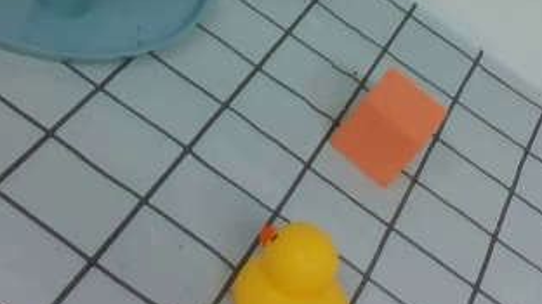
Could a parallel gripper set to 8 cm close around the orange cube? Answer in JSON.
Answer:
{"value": true}
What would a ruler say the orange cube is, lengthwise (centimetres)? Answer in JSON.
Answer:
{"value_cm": 4.7}
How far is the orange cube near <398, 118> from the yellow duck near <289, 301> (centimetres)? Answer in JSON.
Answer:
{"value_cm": 12.0}
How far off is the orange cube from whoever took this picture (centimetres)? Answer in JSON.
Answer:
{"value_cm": 48.4}
